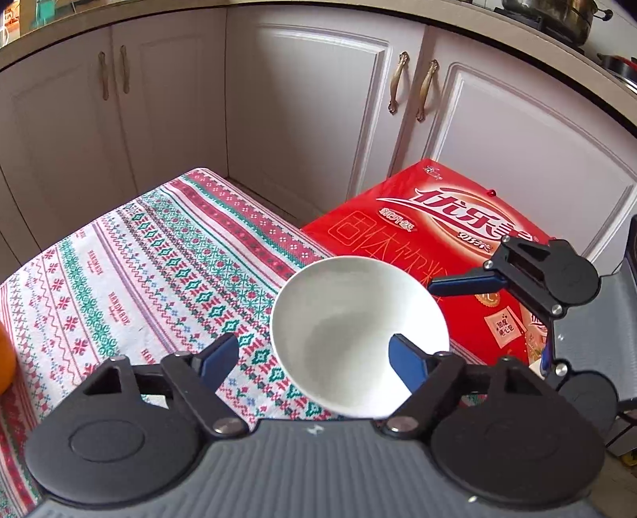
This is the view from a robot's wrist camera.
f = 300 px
Query: Camera-to-pixel 297,65 range, in cm?
Result: 63.2 cm.
Query: Camera-to-pixel 523,77 range, in cm?
Result: 34.9 cm.
Query: Camera-to-pixel 294,329 range, in cm?
Result: 18.0 cm.
